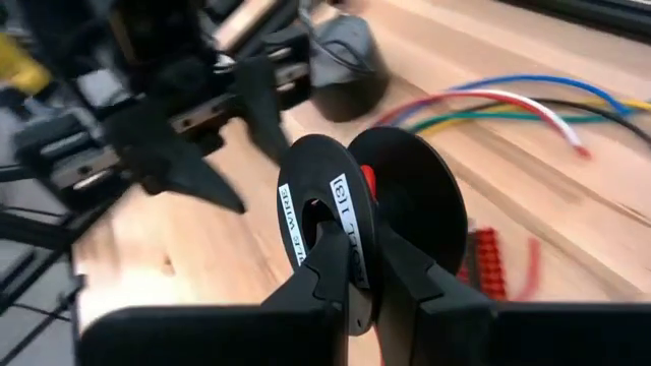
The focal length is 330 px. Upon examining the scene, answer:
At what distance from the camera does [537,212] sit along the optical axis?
0.907 feet

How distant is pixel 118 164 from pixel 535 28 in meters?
0.415

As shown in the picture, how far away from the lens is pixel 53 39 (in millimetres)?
196

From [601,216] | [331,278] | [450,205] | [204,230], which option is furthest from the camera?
[204,230]

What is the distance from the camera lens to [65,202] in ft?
0.603

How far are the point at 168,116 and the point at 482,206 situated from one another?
10.53 inches

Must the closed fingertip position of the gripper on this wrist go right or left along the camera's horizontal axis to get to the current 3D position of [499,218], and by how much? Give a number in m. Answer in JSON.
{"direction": "right", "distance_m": 0.145}

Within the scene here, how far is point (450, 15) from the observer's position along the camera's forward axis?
1.365 feet

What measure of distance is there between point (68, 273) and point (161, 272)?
0.235m

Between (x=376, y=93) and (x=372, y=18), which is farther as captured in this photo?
(x=372, y=18)

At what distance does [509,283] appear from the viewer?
26.5cm

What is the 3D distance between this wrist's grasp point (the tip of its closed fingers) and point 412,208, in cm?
3.1

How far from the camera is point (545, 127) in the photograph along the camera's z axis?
0.994 feet

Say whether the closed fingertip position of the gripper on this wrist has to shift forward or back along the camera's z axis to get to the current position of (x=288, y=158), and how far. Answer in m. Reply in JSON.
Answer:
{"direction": "forward", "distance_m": 0.022}

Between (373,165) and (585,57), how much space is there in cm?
31.4

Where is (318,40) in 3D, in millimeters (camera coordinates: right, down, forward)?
(-6, -161, 376)

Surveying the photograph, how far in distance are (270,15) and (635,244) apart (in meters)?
0.584

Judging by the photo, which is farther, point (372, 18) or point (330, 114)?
point (372, 18)

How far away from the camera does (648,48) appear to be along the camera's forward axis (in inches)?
11.46

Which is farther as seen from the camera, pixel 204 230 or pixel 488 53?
pixel 204 230

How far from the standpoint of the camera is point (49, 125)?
16.8 centimetres

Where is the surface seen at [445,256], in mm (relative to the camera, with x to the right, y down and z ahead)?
(45, 29, 123)

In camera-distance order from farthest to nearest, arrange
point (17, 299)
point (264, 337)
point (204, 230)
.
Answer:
point (17, 299)
point (204, 230)
point (264, 337)

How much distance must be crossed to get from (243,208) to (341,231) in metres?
0.082

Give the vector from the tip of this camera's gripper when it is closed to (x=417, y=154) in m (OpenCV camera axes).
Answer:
(0.026, -0.029, 0.018)

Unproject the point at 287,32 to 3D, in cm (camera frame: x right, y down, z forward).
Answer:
(-2.5, -10.2, 22.5)

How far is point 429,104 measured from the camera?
0.372m
